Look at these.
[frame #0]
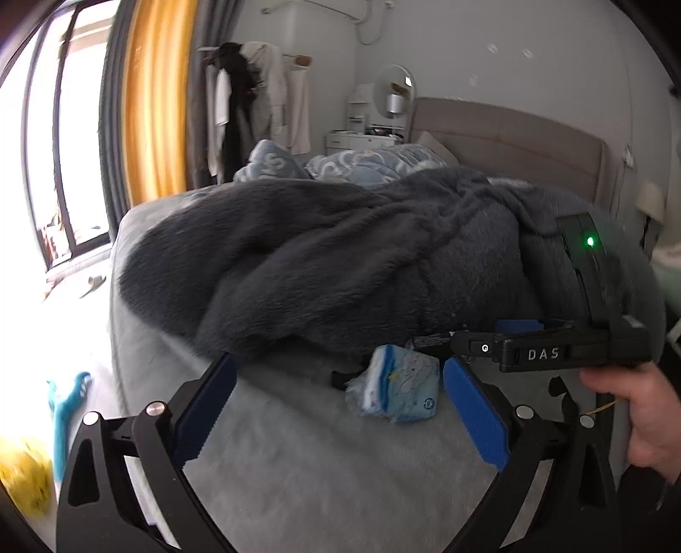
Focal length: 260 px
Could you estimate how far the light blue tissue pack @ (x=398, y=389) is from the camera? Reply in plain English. Looks like 0.194 m.
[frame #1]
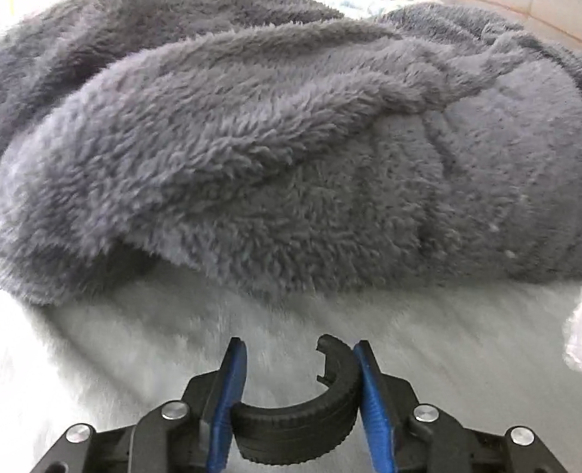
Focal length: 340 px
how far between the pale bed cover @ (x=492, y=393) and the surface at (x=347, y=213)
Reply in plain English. roughly 0.118 m
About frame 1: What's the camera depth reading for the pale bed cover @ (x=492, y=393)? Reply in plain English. That's 0.130 m.
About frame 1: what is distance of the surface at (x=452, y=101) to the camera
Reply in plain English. Maybe 0.149 m.
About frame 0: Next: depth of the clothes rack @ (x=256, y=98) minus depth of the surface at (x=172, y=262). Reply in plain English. Something like 1.222 m.
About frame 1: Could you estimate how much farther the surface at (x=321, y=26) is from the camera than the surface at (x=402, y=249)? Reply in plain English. 0.026 m behind.
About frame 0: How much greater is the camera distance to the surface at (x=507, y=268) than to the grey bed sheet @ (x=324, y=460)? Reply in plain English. Approximately 0.096 m.
